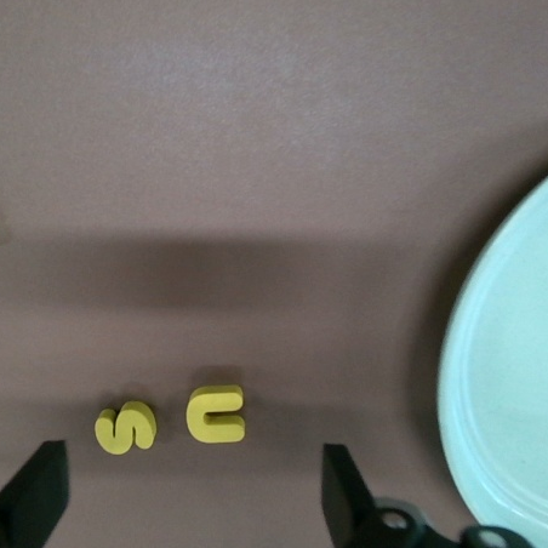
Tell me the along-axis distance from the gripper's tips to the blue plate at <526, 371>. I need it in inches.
1.2 in.
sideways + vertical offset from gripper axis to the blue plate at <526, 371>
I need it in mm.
Right 135 mm; up 21 mm.
